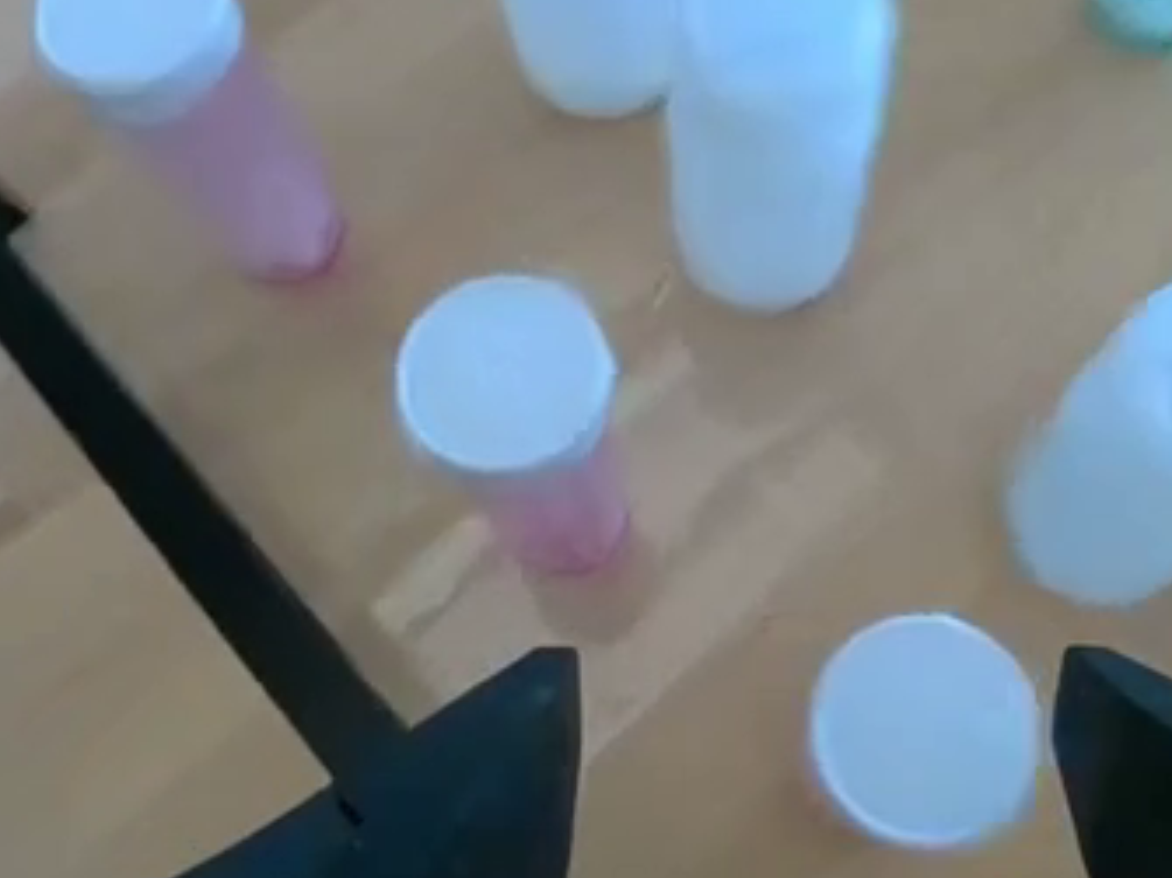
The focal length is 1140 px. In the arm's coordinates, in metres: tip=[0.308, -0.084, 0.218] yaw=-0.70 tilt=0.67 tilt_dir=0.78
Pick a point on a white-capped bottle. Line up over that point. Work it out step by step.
White-capped bottle: pixel (928, 729)
Where the gripper would land: (742, 783)
Gap right in the image ≈ 0.016 m
Gap up in the image ≈ 0.001 m
Image right, in the arm's axes = (cos(yaw), sin(yaw)) = (cos(-0.70), sin(-0.70)) = (0.765, -0.644)
Image up, in the arm's axes = (-sin(yaw), cos(yaw)) = (0.644, 0.765)
Move = gap right × image right + gap up × image up = 0.016 × (0.765, -0.644) + 0.001 × (0.644, 0.765) = (0.013, -0.010) m
New position = tip + move = (0.308, -0.084) + (0.013, -0.010) = (0.321, -0.094) m
Length of the move = √(0.013² + (-0.010)²) = 0.016 m
Lined up to begin with (within 0.02 m)? 0.016 < 0.02, so yes
